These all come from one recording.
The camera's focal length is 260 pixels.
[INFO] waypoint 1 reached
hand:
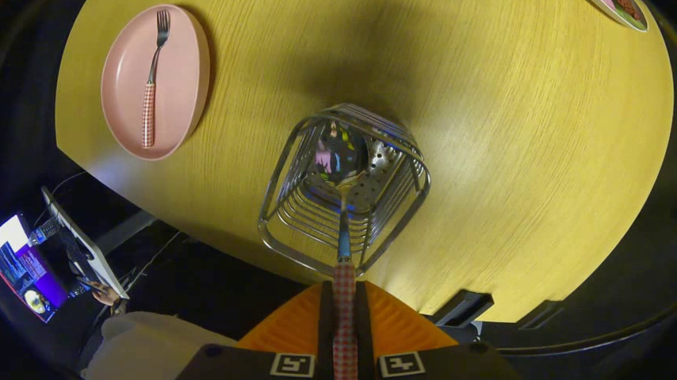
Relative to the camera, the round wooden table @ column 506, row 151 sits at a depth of 7 inches.
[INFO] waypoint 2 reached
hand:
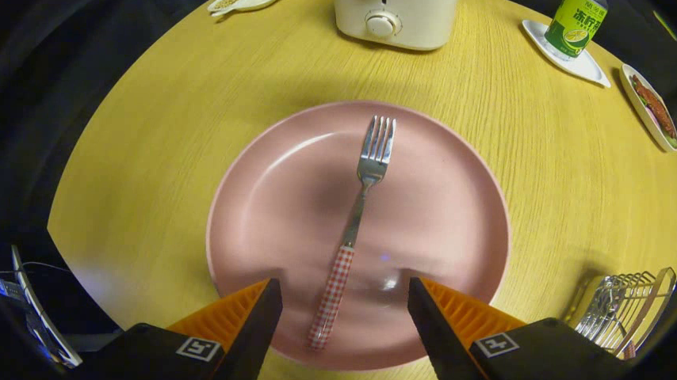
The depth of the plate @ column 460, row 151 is 7 inches.
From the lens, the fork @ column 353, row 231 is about 7 inches away.
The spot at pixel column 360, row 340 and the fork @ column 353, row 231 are 4 inches apart.
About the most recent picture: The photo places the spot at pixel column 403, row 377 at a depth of 5 inches.
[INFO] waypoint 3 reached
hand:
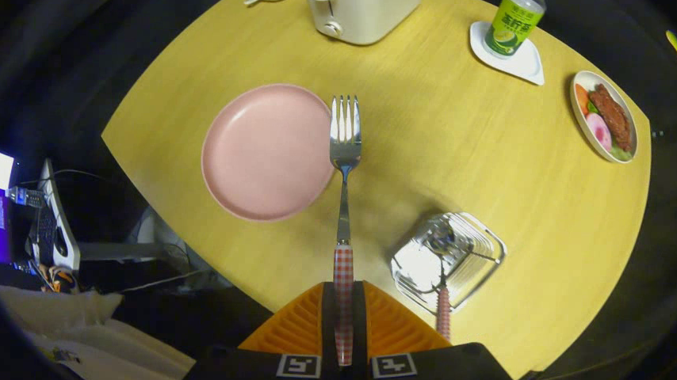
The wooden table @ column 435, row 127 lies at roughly 13 inches from the camera.
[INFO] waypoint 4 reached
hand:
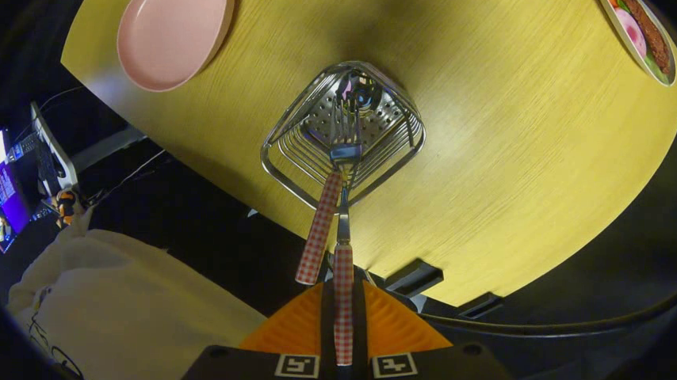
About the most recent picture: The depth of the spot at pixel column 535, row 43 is 6 inches.
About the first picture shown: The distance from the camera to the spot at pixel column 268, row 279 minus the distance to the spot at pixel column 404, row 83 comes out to 5 inches.
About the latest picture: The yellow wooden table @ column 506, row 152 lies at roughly 8 inches from the camera.
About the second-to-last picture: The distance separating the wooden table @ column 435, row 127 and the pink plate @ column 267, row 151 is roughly 9 inches.
